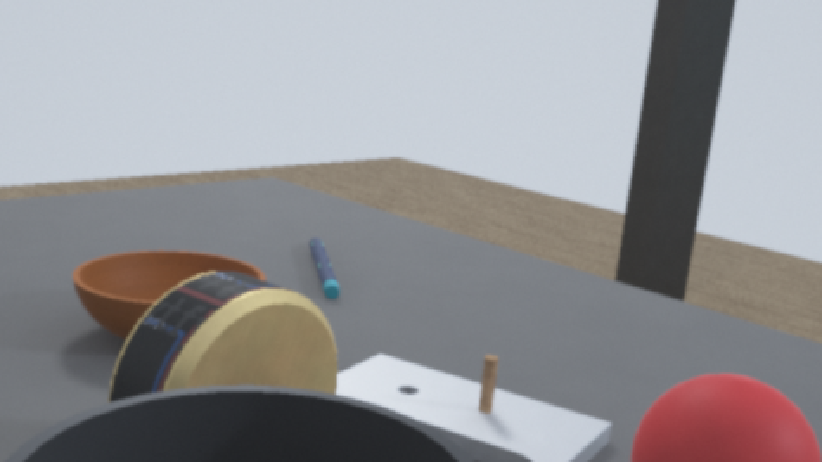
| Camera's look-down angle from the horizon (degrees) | 13° |
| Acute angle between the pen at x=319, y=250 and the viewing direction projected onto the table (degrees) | 11° |
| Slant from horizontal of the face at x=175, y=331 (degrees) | 42° |
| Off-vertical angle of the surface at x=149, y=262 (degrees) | 16° |
